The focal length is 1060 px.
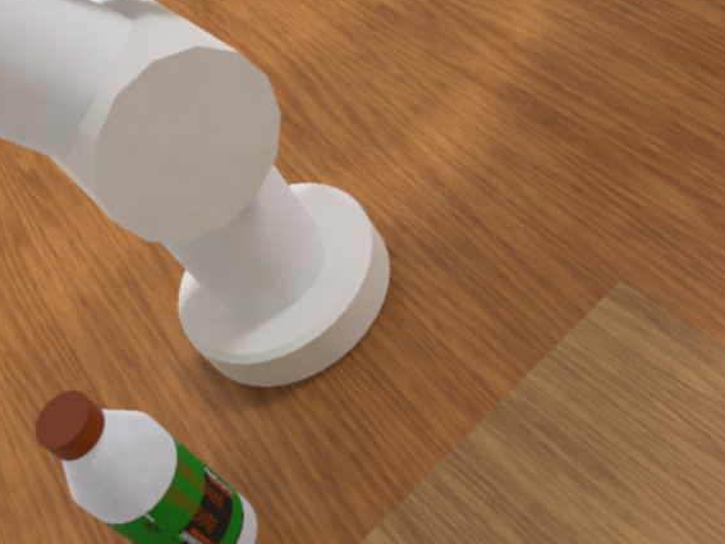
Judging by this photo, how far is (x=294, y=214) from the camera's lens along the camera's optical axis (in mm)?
594

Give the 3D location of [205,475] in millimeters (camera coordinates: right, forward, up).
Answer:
(-81, 541, -104)

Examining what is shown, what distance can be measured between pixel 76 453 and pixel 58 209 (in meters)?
0.38

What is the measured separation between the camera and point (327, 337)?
602mm

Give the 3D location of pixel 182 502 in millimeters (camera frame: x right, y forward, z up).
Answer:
(-89, 519, -113)

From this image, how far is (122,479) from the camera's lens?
49.2 centimetres

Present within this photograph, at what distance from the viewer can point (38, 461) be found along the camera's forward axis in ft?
2.21

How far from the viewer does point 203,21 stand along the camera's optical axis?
0.89 metres

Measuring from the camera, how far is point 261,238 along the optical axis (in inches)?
22.63

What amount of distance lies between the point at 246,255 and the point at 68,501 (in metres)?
0.20

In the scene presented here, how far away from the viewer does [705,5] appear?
66.5 cm

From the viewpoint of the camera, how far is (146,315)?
71.1 cm

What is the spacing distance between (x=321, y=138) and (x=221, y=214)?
0.739 feet

